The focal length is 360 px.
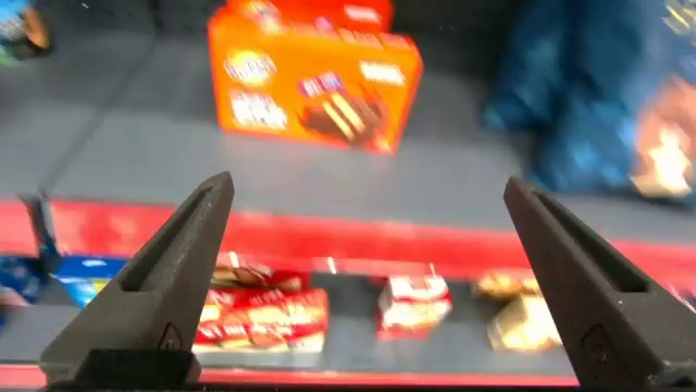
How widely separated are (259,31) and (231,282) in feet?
1.426

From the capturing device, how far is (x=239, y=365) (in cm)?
55.6

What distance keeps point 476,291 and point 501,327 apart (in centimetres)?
8.0

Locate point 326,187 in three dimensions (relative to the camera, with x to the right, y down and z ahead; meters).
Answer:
(-0.017, -0.006, 0.321)

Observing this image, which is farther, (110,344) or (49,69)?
(49,69)

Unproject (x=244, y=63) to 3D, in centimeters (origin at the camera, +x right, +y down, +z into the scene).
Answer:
(-8.8, -11.3, 30.7)

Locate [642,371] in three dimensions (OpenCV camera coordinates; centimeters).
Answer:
(5.4, 3.2, 6.4)

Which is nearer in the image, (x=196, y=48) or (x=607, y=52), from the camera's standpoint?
(x=607, y=52)

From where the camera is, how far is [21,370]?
55.3cm

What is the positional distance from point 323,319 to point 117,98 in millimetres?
386

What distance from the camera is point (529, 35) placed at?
1.356ft

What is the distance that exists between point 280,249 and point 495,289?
1.721ft

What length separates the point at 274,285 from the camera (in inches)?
23.60

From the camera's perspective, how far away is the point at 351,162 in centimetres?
35.0

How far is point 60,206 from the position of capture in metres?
0.261

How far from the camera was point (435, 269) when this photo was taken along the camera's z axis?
327 mm

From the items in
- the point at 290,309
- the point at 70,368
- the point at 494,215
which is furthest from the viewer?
the point at 290,309

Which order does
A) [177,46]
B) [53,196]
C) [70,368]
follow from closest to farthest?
[70,368]
[53,196]
[177,46]

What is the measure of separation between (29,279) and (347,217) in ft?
2.040

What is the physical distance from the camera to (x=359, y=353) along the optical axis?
1.956 feet

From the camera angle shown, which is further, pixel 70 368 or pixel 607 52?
pixel 607 52

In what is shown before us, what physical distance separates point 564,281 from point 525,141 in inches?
14.86

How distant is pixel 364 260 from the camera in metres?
0.316
